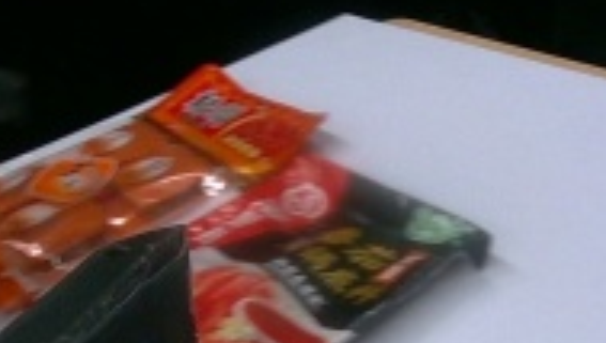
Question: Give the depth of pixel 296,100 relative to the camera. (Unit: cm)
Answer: 61.0 cm

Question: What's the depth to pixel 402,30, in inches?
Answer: 27.8 in

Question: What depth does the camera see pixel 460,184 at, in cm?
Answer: 45.1 cm

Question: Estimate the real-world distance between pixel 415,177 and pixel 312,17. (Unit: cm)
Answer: 116.9 cm

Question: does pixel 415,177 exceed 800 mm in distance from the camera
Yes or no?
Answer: no

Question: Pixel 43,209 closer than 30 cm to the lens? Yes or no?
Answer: no

